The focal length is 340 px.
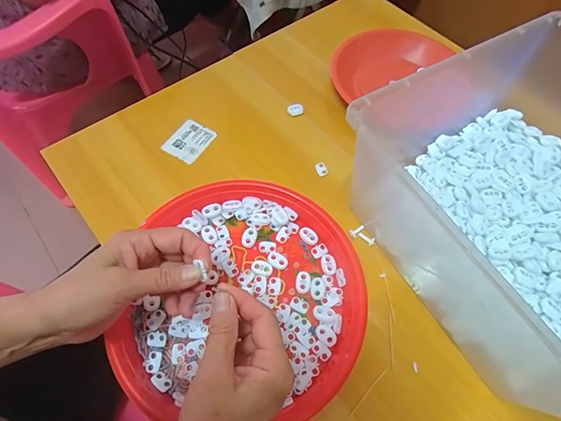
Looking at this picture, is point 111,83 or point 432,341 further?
point 111,83

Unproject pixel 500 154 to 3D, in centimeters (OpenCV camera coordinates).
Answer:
(25.3, -6.4, 39.6)

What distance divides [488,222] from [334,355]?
214mm

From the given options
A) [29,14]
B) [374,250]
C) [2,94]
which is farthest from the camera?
[2,94]

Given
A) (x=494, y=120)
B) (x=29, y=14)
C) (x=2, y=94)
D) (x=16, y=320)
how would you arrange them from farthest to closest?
(x=2, y=94) > (x=29, y=14) > (x=494, y=120) > (x=16, y=320)

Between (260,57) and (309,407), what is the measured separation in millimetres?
448

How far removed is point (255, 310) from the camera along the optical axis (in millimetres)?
257

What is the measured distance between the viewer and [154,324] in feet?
1.09

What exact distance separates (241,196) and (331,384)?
20.8 centimetres

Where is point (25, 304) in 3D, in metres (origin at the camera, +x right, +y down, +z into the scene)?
(-0.178, 0.065, 0.240)

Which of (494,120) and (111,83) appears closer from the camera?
(494,120)

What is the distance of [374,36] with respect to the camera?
1.592 ft

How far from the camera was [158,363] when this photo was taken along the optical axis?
1.040ft

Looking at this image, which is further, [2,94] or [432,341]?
[2,94]

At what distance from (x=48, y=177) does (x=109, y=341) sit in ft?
2.42

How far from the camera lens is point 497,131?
0.42 meters

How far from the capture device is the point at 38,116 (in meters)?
0.75

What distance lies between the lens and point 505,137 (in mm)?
411

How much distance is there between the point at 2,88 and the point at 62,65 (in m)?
0.13

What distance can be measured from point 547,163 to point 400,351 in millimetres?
266

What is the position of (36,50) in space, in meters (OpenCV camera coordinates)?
(-0.446, -0.293, 0.629)

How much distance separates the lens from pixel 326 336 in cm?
33.2

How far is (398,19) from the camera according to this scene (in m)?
0.56
